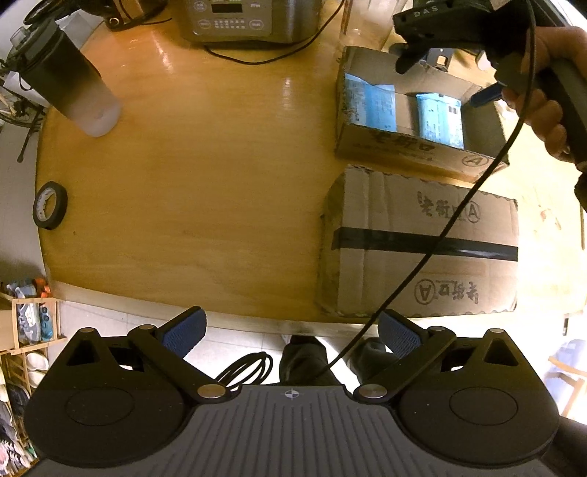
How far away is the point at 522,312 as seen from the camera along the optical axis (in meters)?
0.320

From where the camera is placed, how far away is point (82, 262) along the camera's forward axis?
11.63 inches

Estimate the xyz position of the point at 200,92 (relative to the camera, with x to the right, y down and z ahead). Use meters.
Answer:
(-0.140, -0.225, 0.334)

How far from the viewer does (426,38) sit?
159 mm

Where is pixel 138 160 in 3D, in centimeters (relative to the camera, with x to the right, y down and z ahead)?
(-21.6, -11.8, 31.3)

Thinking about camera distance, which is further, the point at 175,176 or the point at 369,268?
the point at 175,176

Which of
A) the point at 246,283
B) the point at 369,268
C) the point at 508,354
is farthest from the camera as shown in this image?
the point at 246,283

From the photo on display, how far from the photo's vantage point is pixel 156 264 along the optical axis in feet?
0.987

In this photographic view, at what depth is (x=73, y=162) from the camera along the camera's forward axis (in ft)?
1.014

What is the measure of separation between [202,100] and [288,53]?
0.505ft

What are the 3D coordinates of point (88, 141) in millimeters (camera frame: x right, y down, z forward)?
(-332, -167, 316)

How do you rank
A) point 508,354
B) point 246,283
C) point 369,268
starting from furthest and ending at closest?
point 246,283, point 369,268, point 508,354

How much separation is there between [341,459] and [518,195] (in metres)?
0.499

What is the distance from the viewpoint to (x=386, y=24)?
0.785 feet

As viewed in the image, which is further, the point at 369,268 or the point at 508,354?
the point at 369,268

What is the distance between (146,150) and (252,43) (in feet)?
0.801

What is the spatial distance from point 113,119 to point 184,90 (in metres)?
0.121

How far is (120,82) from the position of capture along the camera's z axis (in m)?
0.330

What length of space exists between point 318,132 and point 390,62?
0.136 m

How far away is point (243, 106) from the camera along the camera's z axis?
0.333 meters

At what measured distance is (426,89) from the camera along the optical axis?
0.302m

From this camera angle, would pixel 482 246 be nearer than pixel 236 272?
Yes

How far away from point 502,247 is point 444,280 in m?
0.090
